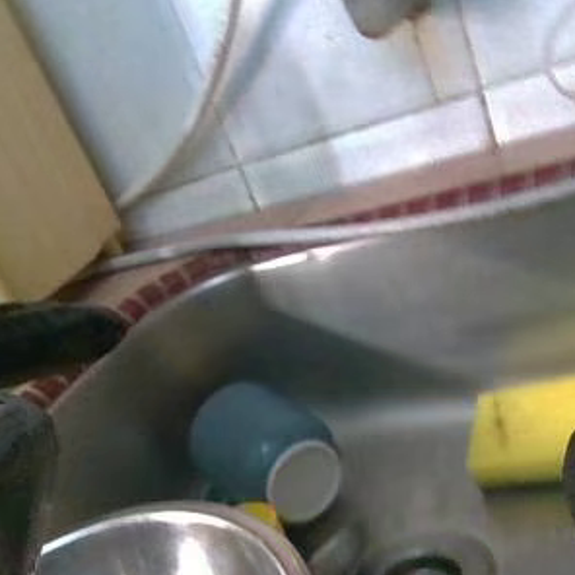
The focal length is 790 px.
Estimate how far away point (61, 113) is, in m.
0.622
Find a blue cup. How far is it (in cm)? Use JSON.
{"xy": [259, 447], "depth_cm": 50.1}
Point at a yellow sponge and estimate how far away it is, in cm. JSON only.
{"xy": [527, 422], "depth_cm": 47.3}
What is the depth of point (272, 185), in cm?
61.0
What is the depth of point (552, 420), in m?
0.462
